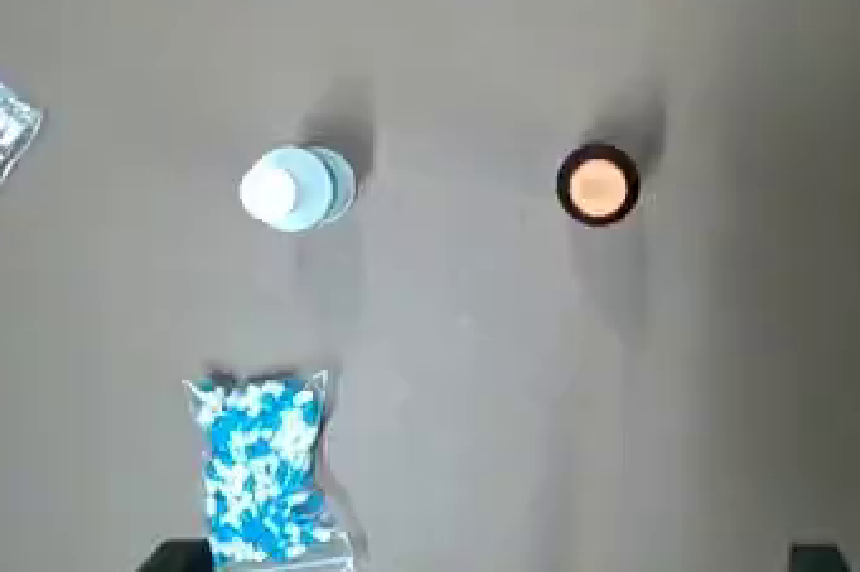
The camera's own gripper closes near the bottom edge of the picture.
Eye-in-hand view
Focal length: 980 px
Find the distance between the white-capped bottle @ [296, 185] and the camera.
51.0 centimeters
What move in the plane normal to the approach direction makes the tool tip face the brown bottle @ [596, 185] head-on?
2.1 centimeters right, 3.6 centimeters up
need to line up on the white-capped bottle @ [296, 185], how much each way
13.5 centimeters left, 3.6 centimeters up
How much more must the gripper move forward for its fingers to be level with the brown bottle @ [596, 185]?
34.9 centimeters
